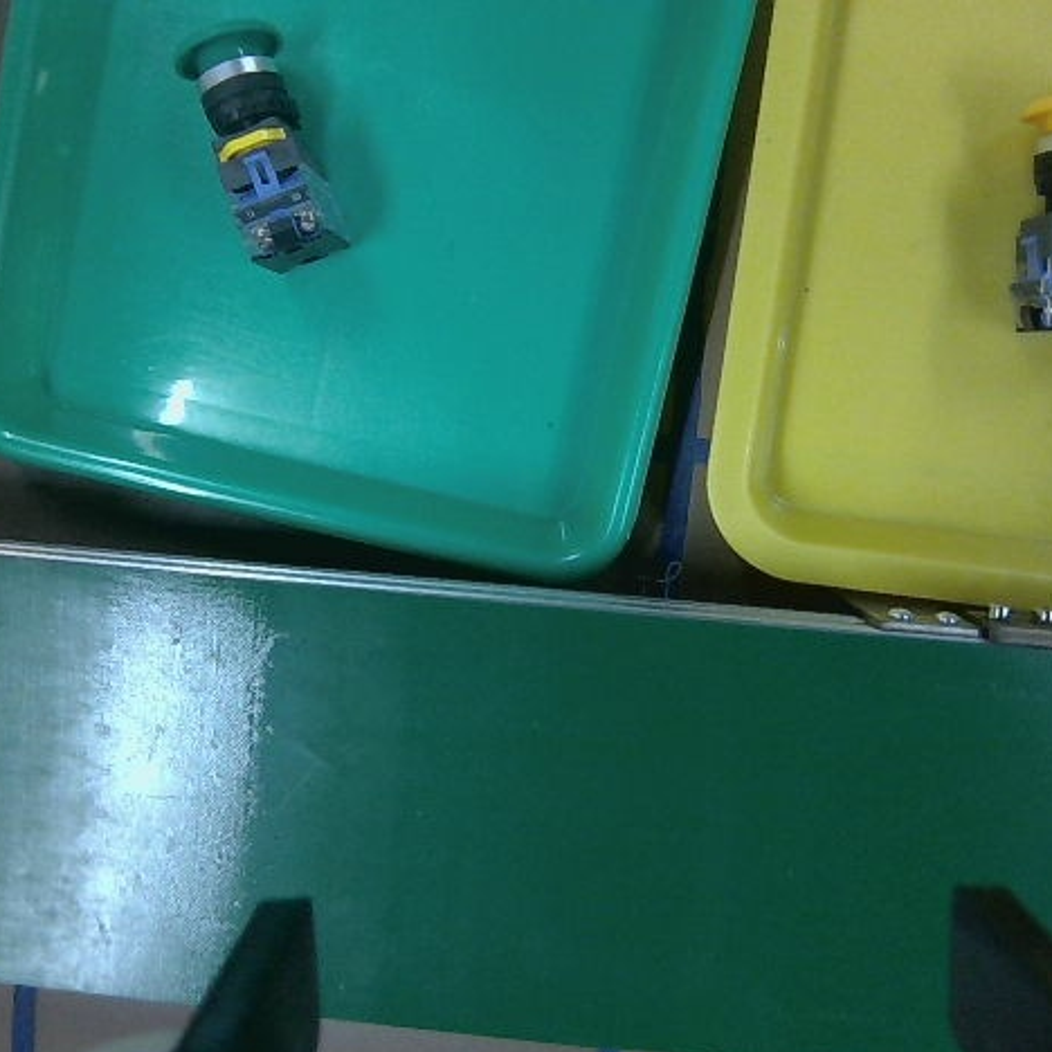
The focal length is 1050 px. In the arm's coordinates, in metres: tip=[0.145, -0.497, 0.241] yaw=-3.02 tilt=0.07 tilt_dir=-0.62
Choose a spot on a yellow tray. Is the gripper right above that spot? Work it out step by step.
Yellow tray: pixel (911, 448)
Going straight down, the gripper lands at: (616, 686)
Gap right in the image: about 0.110 m
Gap up in the image: about 0.074 m
Image right, in the arm's axes = (cos(yaw), sin(yaw)) = (cos(-3.02), sin(-3.02)) = (-0.993, -0.121)
Image up, in the arm's axes = (-sin(yaw), cos(yaw)) = (0.121, -0.993)
Move = gap right * image right + gap up * image up = 0.110 * (-0.993, -0.121) + 0.074 * (0.121, -0.993) = (-0.100, -0.087) m
Goal = tip + move = (0.145, -0.497) + (-0.100, -0.087) = (0.045, -0.584) m
Distance to move = sqrt((-0.100)^2 + (-0.087)^2) = 0.133 m
Lined up (within 0.02 m)? 0.133 >= 0.02, so no
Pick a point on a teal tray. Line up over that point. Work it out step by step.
Teal tray: pixel (441, 387)
Going straight down, the gripper lands at: (616, 686)
Gap right in the image: about -0.063 m
Gap up in the image: about 0.100 m
Image right, in the arm's axes = (cos(yaw), sin(yaw)) = (cos(-3.02), sin(-3.02)) = (-0.993, -0.121)
Image up, in the arm's axes = (-sin(yaw), cos(yaw)) = (0.121, -0.993)
Move = gap right * image right + gap up * image up = -0.063 * (-0.993, -0.121) + 0.100 * (0.121, -0.993) = (0.075, -0.092) m
Goal = tip + move = (0.145, -0.497) + (0.075, -0.092) = (0.220, -0.589) m
Distance to move = sqrt(0.075^2 + (-0.092)^2) = 0.119 m
Lined up before the move (within 0.02 m)? 0.119 >= 0.02, so no
